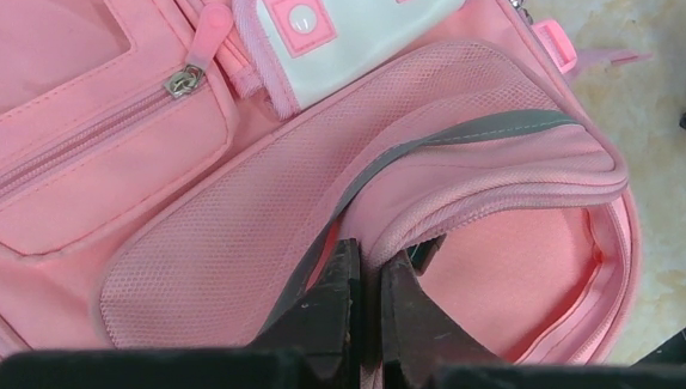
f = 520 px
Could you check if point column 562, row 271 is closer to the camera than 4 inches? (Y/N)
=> N
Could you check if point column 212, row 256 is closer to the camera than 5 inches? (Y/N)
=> N
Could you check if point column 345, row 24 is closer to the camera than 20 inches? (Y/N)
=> Y
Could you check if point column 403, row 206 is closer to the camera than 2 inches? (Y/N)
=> N
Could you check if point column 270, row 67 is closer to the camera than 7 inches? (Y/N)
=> N
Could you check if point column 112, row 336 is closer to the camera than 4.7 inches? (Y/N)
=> N
